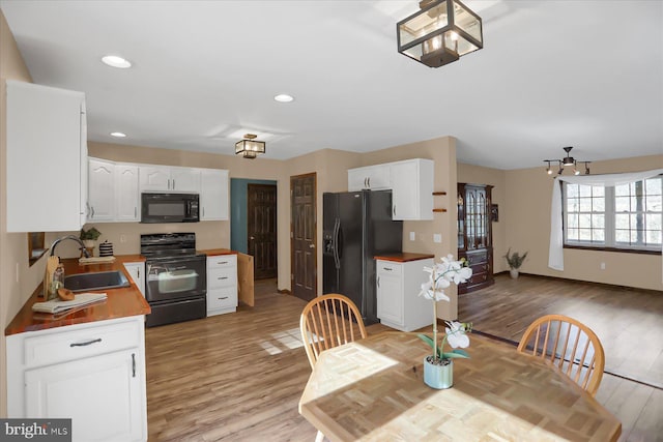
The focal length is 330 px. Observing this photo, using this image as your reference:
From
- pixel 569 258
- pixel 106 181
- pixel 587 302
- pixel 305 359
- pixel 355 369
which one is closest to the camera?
pixel 355 369

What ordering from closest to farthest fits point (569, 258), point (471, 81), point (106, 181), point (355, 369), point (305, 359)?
point (355, 369)
point (471, 81)
point (305, 359)
point (106, 181)
point (569, 258)

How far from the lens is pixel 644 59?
7.41 feet

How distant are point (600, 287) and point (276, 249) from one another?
6.63 m

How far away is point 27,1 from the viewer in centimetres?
161

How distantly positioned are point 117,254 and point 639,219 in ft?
29.1

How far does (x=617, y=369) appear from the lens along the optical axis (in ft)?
10.5

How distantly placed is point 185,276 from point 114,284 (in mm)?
1450

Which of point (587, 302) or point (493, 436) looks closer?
point (493, 436)

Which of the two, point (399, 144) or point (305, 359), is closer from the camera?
point (305, 359)

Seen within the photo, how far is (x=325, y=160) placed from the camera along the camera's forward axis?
517cm

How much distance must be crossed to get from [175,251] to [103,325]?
3115mm

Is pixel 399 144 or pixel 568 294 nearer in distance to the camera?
pixel 399 144

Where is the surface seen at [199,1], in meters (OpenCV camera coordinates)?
(-0.64, -1.06, 1.61)

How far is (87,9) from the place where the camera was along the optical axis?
1.69 meters

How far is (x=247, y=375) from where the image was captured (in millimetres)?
3035

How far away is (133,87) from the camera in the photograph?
2697mm

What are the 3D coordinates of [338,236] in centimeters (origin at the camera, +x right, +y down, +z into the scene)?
(9, 22, 470)

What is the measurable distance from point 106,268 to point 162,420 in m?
1.86

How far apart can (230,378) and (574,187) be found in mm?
7515

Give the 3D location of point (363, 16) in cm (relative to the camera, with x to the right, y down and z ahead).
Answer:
(16, -107, 174)

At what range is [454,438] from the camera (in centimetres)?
109

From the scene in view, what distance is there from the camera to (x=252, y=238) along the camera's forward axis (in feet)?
23.7
